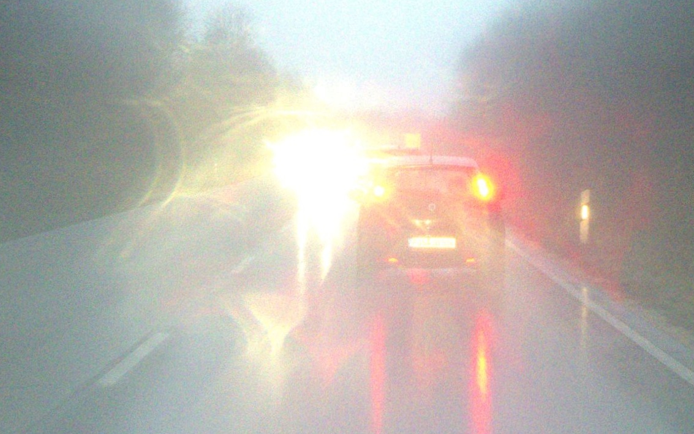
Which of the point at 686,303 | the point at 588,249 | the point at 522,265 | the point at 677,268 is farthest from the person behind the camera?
the point at 588,249

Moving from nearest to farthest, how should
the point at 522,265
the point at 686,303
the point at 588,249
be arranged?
the point at 686,303, the point at 522,265, the point at 588,249

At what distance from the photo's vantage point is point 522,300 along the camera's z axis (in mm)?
22087

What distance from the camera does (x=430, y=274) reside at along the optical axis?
882 inches

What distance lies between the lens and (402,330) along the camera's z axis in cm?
2250

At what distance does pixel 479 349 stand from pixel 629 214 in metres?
9.34

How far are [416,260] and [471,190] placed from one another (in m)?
0.96

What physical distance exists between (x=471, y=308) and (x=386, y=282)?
37.1 inches

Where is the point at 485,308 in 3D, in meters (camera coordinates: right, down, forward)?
(1.48, 0.97, 22.46)

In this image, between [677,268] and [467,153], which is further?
[677,268]

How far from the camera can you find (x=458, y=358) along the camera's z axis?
22.4m

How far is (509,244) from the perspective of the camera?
22.3 m

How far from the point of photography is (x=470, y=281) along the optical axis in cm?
2236

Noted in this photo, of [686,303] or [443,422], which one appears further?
[443,422]

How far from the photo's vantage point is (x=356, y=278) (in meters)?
22.5

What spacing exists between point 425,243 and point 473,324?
3.26ft

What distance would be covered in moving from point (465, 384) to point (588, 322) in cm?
918

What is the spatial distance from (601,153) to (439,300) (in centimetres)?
932

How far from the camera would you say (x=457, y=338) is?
22413mm

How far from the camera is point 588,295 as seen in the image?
3118 cm

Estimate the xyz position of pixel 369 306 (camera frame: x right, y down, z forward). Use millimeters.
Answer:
(242, 945, 22362)

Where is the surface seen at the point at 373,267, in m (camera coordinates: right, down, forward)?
(0.29, 0.54, 22.42)
